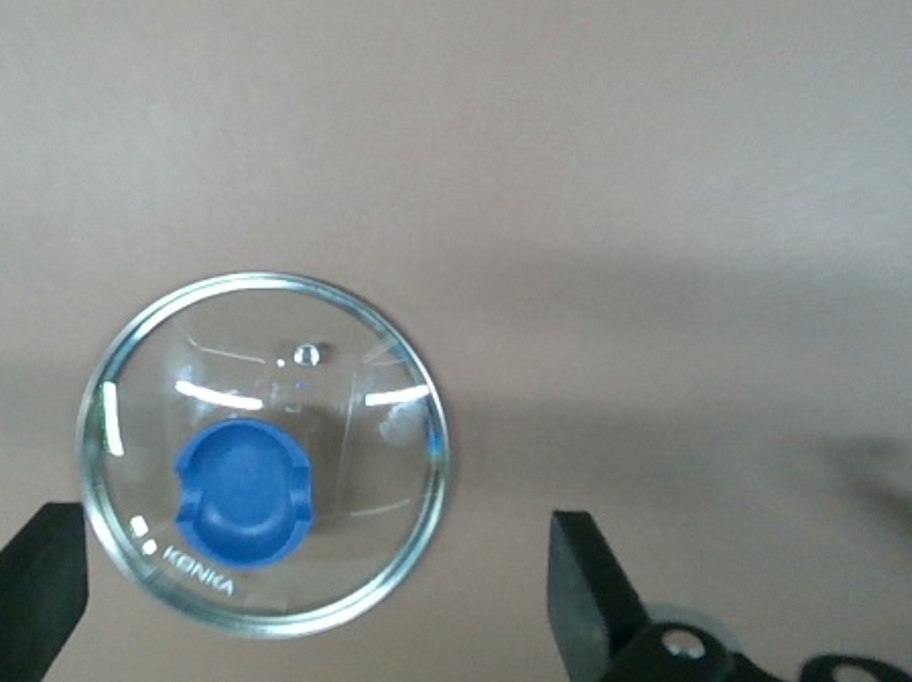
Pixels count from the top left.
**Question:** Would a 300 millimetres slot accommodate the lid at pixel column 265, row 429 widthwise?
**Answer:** Yes.

